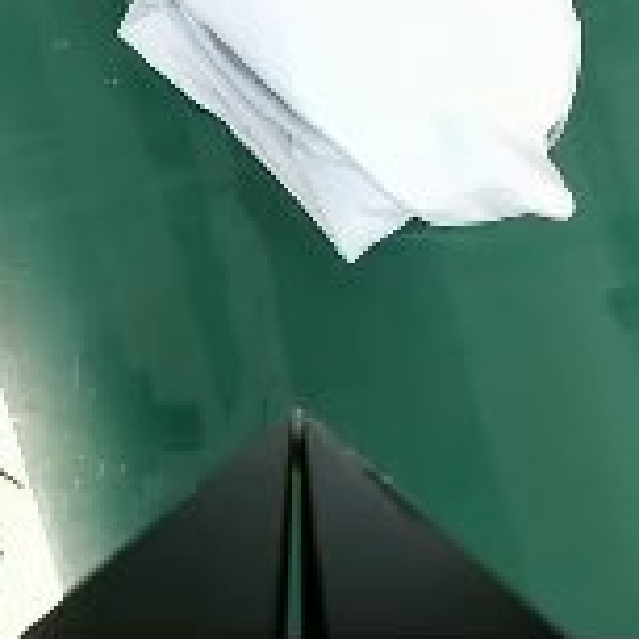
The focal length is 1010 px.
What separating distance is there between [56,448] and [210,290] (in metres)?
0.099

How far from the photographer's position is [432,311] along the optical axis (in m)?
0.482

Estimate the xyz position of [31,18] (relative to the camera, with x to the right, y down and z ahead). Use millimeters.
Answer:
(-132, -138, 455)

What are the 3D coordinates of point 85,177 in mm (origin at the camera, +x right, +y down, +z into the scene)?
(-106, -65, 453)

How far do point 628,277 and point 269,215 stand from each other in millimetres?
184

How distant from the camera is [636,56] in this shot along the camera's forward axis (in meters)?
0.517

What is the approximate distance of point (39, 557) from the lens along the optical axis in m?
0.435

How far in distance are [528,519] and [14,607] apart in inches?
9.39

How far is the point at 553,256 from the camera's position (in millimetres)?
497

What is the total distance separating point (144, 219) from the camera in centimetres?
45.7

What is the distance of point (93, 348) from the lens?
0.448m

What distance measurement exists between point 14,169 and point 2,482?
140 mm

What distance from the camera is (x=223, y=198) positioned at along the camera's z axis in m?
0.465

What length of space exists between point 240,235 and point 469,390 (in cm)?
13.2

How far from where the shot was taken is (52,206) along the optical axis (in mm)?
449

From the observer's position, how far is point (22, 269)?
444mm

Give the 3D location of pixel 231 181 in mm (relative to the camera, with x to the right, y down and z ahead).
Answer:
(-41, -64, 467)

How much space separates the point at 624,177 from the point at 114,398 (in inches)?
10.82
